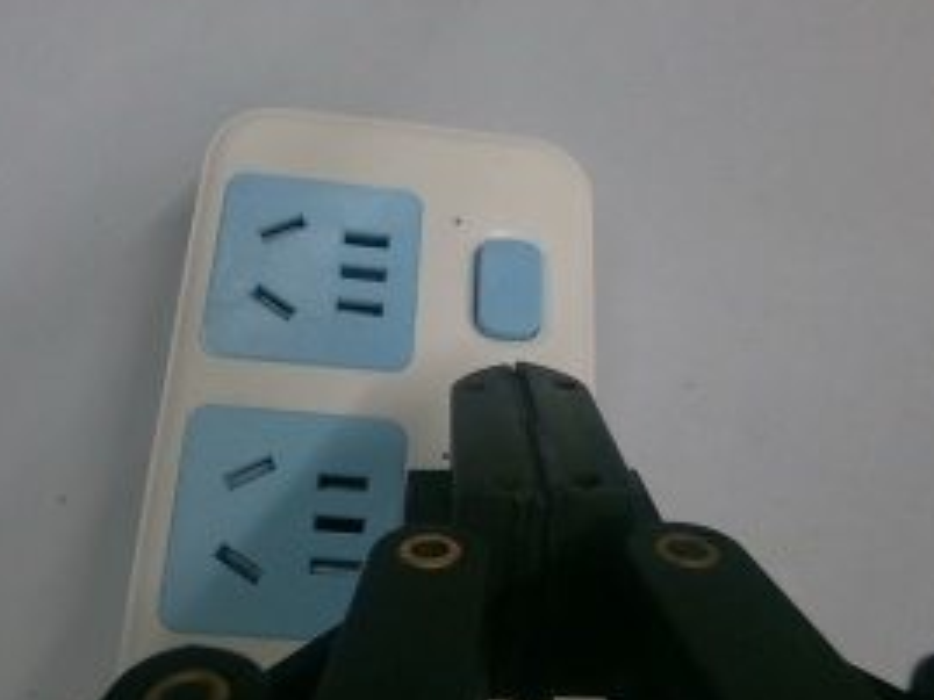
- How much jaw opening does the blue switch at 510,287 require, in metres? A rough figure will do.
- Around 0.01 m.
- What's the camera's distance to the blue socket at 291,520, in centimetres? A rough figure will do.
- Around 12 cm.
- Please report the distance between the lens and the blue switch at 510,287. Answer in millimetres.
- Around 131 mm.
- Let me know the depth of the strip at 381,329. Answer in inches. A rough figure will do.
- Around 5 in.
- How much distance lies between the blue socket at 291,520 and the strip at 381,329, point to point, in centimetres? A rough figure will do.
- Around 3 cm.
